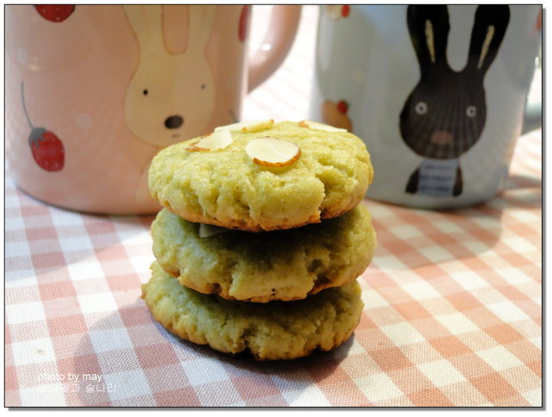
distance camera to the pink mug at x=122, y=92: 28.1 cm
the white mug at x=429, y=93 depth estimate: 31.0 cm
the sliced almond at x=247, y=126 camera depth: 24.6 cm
the surface at x=37, y=84 vs the bottom cookie at x=255, y=319 farther: the surface at x=37, y=84
est. distance the top cookie at x=262, y=175 to the white mug at x=429, y=93: 11.5 cm
the top cookie at x=262, y=175 camera range: 21.5 cm
camera depth of the middle cookie at x=266, y=257: 22.2 cm
